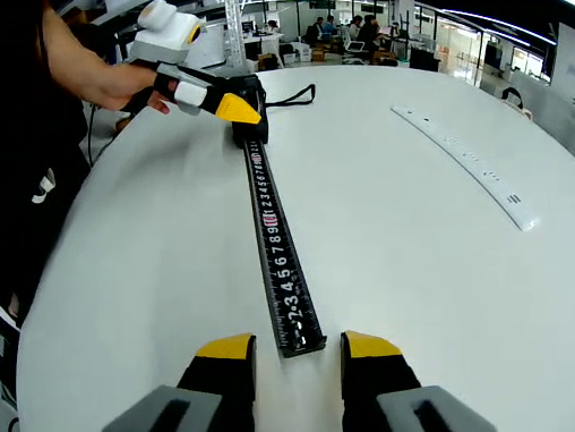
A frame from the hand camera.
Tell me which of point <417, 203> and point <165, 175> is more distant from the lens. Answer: point <165, 175>
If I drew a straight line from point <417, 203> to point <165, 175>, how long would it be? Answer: 11.2 inches
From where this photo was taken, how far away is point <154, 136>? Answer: 14.8 inches
